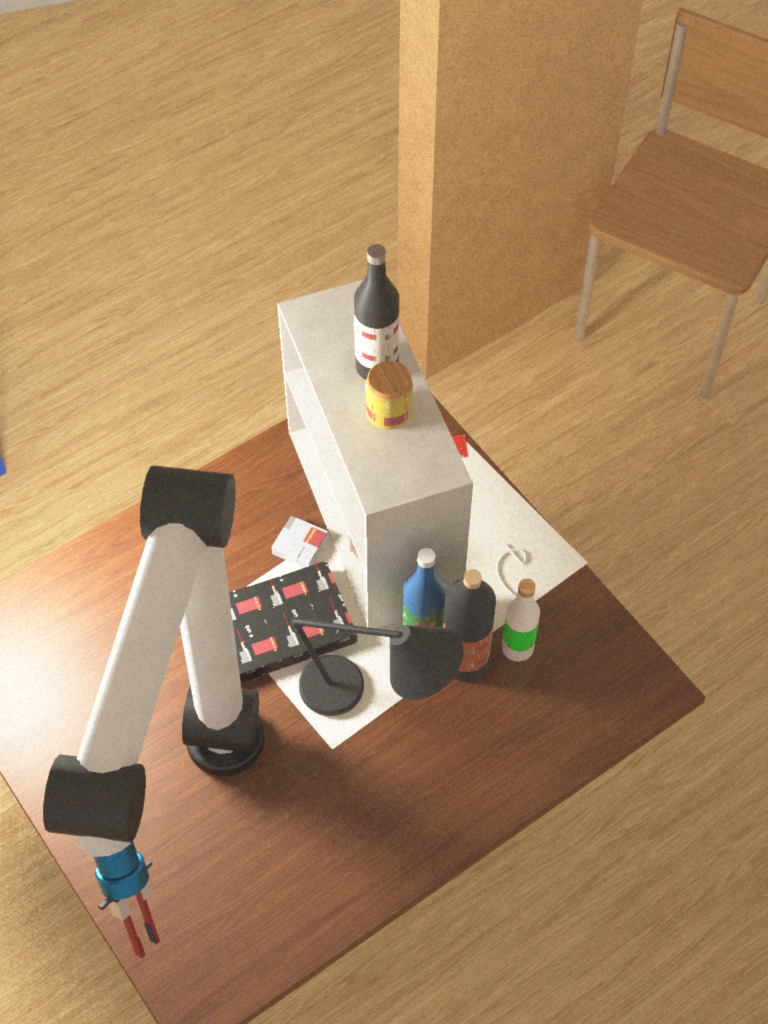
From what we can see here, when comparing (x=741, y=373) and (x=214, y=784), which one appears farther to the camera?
(x=741, y=373)

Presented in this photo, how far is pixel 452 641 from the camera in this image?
271.3 centimetres

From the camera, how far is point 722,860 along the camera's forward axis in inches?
143.00

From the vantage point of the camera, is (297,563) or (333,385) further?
(297,563)

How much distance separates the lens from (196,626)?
2.483 meters

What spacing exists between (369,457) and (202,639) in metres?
0.443

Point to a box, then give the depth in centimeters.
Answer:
[300, 542], 307.2 centimeters

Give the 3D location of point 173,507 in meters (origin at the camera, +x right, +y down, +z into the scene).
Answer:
(-0.295, -0.006, 2.242)

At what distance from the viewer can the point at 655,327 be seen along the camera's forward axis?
14.602 feet

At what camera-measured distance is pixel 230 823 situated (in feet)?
9.186

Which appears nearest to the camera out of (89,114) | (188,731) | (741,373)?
(188,731)

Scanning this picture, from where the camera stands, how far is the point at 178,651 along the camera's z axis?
2979 mm

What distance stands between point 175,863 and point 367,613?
0.564 meters

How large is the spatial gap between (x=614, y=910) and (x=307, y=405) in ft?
4.548

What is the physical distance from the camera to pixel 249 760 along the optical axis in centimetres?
283.0

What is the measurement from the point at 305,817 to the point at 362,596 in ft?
1.474

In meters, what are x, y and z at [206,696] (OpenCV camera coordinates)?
(-0.295, 0.307, 2.662)

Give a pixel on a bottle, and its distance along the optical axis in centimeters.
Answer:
(376, 315), 264.5 centimeters

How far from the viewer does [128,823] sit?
85.26 inches
